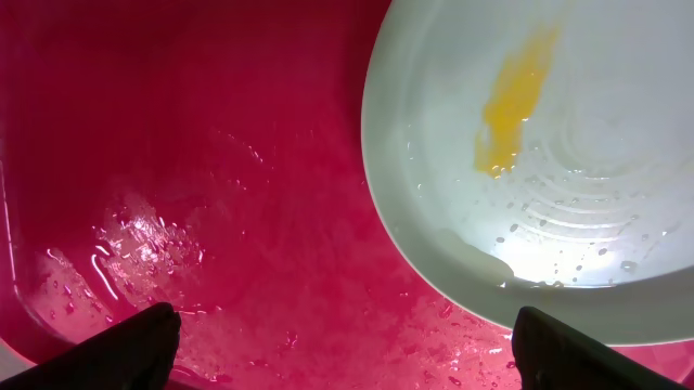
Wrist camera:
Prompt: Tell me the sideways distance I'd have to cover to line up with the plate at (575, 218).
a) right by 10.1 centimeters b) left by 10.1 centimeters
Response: a

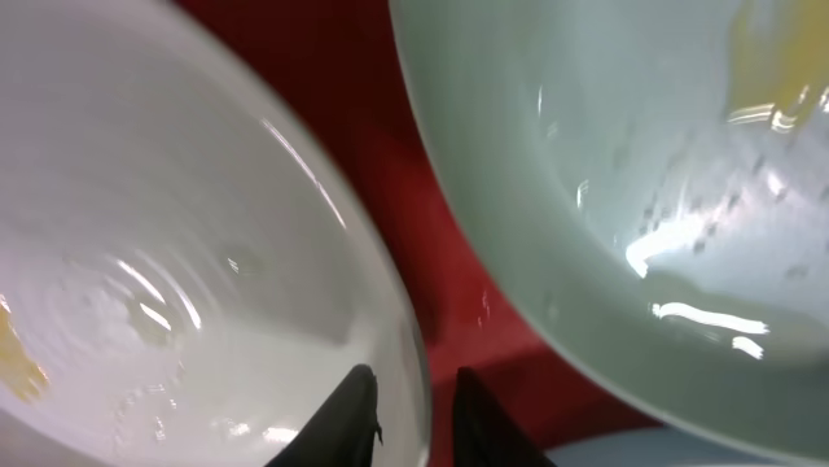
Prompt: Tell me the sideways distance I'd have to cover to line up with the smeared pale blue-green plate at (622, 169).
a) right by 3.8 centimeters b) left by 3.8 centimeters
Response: a

